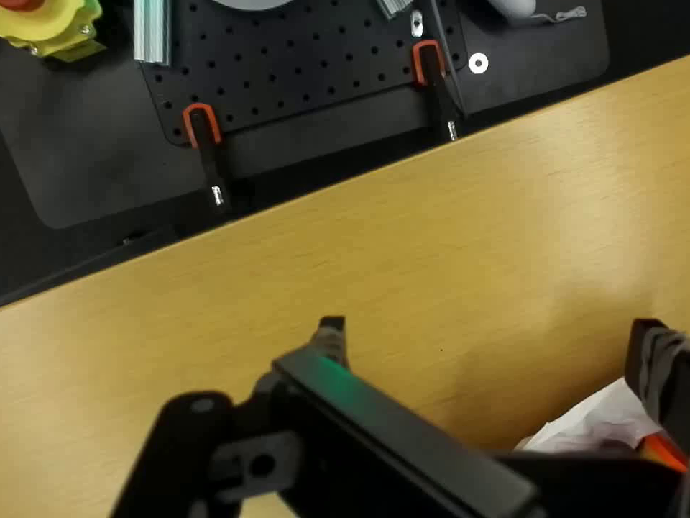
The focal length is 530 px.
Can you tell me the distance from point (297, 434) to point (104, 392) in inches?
15.04

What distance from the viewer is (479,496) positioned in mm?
71

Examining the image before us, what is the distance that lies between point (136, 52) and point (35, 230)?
21.9 cm

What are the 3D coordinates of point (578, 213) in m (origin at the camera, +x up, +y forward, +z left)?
(0.037, 0.411, -0.188)

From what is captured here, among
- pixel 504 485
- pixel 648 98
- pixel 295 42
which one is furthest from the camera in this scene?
pixel 295 42

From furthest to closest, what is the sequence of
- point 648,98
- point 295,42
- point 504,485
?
point 295,42
point 648,98
point 504,485

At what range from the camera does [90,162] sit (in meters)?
0.546

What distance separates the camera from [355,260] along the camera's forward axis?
1.366 ft

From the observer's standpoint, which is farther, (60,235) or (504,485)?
(60,235)

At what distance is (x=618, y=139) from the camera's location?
40.0cm

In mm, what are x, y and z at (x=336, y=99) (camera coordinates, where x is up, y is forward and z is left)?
(157, 522, 8)

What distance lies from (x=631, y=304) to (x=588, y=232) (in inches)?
2.99

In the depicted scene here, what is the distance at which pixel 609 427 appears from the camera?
42.1 centimetres

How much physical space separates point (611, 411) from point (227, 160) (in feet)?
1.391

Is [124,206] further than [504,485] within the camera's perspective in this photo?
Yes

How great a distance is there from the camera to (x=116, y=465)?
17.71 inches

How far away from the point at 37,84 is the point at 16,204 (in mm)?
127

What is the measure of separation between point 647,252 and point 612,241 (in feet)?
0.111

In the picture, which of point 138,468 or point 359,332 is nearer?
point 138,468

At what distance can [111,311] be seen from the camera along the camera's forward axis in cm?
42.3

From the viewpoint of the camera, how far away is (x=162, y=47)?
500 millimetres

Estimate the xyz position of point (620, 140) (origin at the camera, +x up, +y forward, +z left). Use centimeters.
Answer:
(9.4, 40.0, -21.7)

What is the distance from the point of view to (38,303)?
16.57 inches
